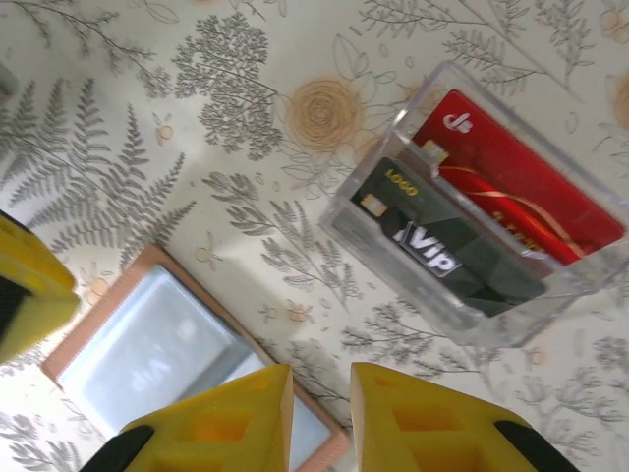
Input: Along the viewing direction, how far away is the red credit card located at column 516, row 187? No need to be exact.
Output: Maybe 15 centimeters.
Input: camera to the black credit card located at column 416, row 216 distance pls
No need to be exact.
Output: Estimated at 17 centimeters.
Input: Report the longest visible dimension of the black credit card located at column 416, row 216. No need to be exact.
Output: About 9 centimeters.
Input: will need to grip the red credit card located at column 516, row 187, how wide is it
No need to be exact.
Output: Best guess: 3 centimeters.
